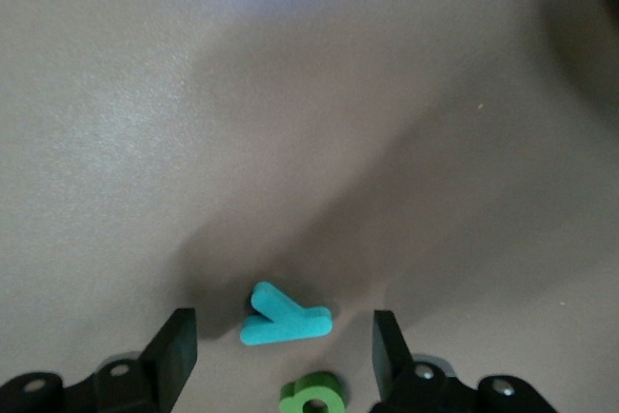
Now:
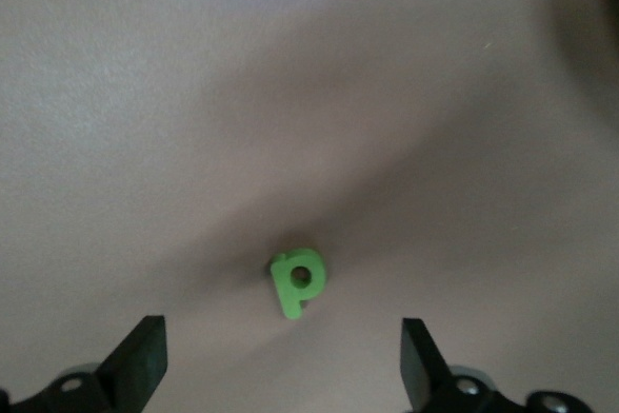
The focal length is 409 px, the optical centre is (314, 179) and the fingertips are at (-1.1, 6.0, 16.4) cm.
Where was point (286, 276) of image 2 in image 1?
[298, 410]
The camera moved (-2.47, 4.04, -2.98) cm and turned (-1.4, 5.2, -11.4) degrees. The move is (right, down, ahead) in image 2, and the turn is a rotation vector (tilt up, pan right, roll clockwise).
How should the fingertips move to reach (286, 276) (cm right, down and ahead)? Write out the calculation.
Same point in image 1: (298, 410)
Lens distortion: small
Without the rotation = (298, 410) rotated by (1.4, -5.2, 11.4) degrees = (217, 389)
Parallax in y = 389 - 276 = 113 px
Pixels from centre = 389 - 179 = 210 px
Depth = (focal length · move down - pixels from centre · move ahead) / parallax = (409 · 4.04 - 210 · (-2.98)) / 113 = (1652.36 - (-625.8)) / 113 = 2278.16 / 113 = 20.2 cm
Right of the camera = (x - centre x) · depth / focal length = (286 - 314) · 20.2 / 409 = -1.4 cm
Down from the camera = (y - centre y) · depth / focal length = (276 - 179) · 20.2 / 409 = 4.8 cm
Offset = (right, down, depth) - fingertips = (-1.4, 4.8, 20.2) - (-1.1, 6.0, 16.4) = (-0.3, -1.2, 3.8) cm
Would closing now pinch that exact spot? no
